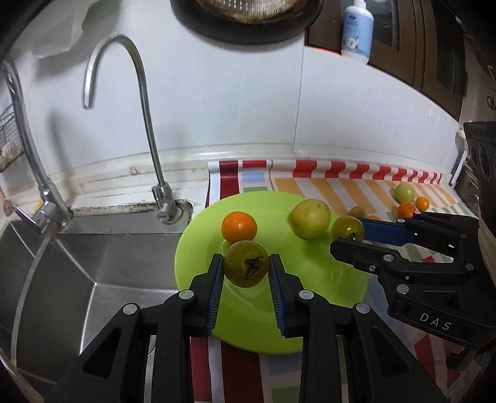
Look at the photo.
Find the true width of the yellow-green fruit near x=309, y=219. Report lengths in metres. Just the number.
0.051

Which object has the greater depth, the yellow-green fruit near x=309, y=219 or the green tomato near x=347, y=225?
yellow-green fruit

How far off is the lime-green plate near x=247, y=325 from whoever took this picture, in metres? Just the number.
0.145

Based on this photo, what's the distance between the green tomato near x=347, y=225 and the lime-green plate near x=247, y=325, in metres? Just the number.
0.118

